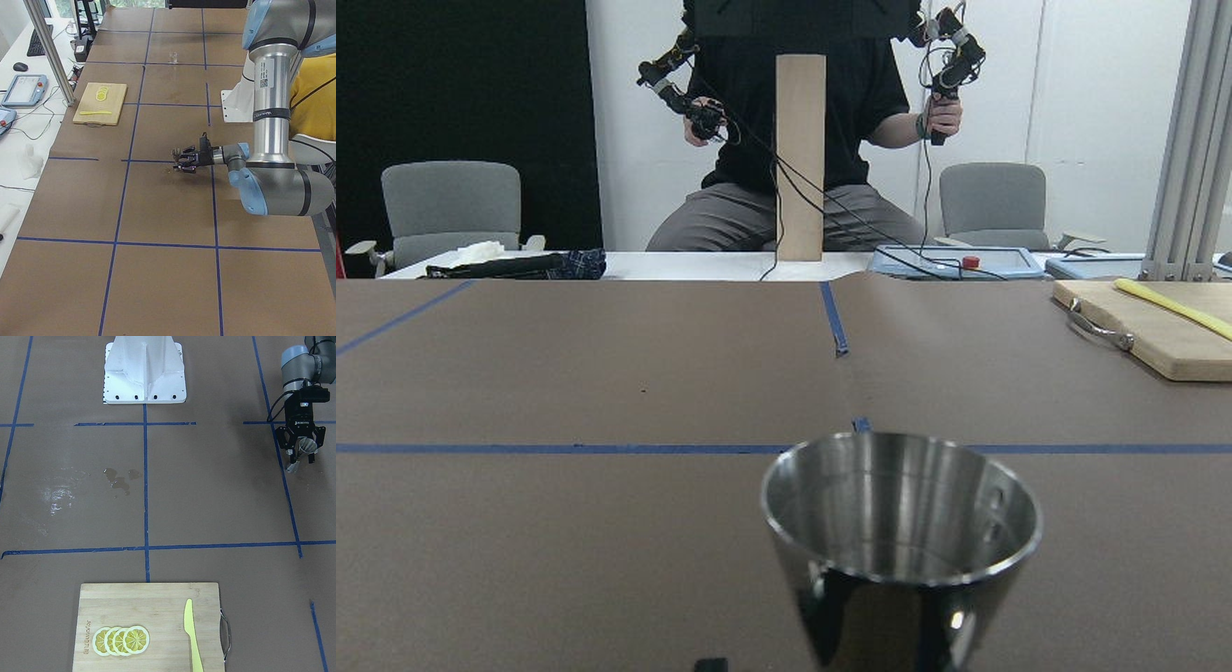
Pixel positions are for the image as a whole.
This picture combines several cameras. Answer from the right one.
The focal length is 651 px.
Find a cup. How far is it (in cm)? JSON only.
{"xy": [903, 537], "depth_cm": 13.6}
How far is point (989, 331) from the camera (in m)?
0.580
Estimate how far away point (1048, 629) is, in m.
0.241
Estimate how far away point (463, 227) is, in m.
2.294
